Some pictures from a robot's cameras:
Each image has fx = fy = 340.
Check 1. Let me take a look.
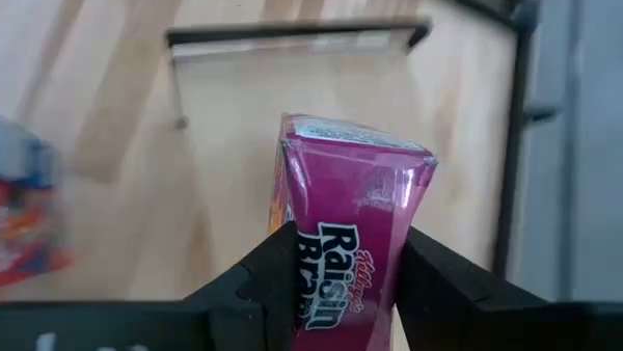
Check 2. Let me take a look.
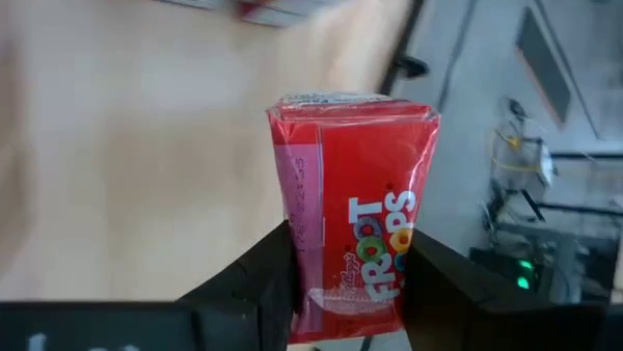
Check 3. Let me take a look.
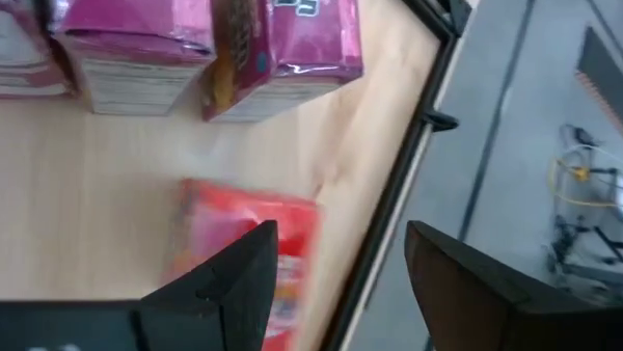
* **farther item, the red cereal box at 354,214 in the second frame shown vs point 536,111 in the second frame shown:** point 536,111 in the second frame shown
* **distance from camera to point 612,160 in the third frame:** 260 cm
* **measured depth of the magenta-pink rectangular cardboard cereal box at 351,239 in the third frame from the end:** 8 cm
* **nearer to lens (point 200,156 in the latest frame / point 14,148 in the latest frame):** point 14,148 in the latest frame
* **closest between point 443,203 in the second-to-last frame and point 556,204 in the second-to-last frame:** point 443,203 in the second-to-last frame
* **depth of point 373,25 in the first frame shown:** 24 cm
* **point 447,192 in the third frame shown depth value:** 172 cm
